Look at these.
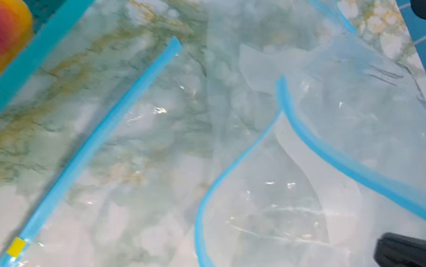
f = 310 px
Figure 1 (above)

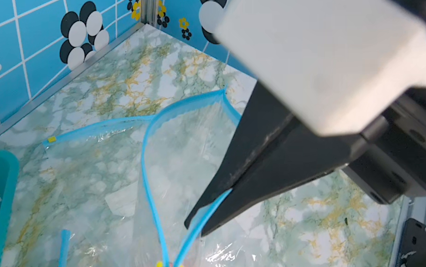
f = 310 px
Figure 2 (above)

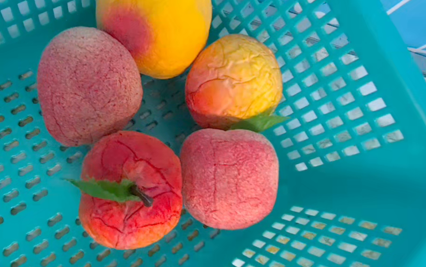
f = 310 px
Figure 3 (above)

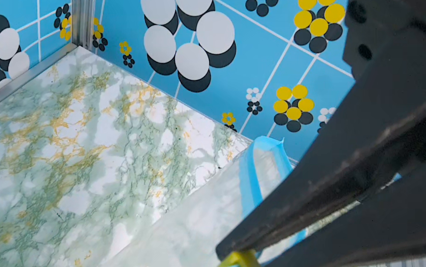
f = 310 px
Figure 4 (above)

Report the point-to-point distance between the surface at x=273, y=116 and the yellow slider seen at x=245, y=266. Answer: Close to 0.615 meters.
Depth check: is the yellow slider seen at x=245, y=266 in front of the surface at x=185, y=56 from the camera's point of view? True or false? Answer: True.
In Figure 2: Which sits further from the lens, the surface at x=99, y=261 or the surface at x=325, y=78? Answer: It's the surface at x=99, y=261.
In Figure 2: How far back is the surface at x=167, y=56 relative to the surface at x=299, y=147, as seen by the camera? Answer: About 0.679 meters.
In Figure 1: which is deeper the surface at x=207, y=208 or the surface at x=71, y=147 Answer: The surface at x=207, y=208 sits farther back.
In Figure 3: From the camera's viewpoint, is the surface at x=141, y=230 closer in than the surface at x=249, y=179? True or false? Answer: True.
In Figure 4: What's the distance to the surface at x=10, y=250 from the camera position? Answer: Depth: 0.357 meters.
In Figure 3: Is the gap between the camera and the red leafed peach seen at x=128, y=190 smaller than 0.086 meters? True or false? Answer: False.
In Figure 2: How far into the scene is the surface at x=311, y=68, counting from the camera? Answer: Depth: 0.067 meters.
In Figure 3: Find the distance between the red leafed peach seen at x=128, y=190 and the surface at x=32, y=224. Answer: Roughly 0.079 meters in a straight line.
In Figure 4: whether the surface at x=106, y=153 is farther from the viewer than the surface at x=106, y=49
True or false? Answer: False.
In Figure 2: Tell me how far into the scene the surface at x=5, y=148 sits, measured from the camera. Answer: Roughly 0.538 meters from the viewpoint.
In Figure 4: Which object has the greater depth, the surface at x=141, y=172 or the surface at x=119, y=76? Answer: The surface at x=119, y=76 is further.
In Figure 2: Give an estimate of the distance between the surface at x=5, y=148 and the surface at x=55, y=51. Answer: It's about 0.232 meters.
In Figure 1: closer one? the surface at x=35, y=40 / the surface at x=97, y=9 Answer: The surface at x=35, y=40 is closer to the camera.
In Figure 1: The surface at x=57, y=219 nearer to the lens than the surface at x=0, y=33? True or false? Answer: False.
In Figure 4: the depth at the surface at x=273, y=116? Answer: Roughly 0.703 meters from the viewpoint.
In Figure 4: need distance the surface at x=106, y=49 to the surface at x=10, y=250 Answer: I'd say 0.501 meters.
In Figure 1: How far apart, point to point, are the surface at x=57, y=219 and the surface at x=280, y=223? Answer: Approximately 0.244 meters.
